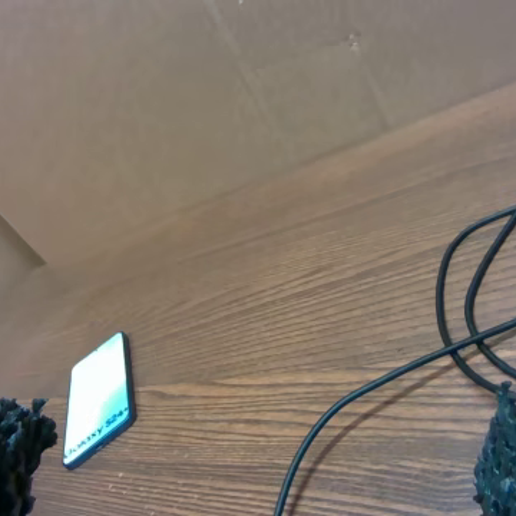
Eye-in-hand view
Input: How far must you still advance to be level with the phone at pixel (102, 406)?
Output: 26.8 centimeters
Input: Looking at the image, is the phone at pixel (102, 406) situated on the gripper's left or right?
Output: left
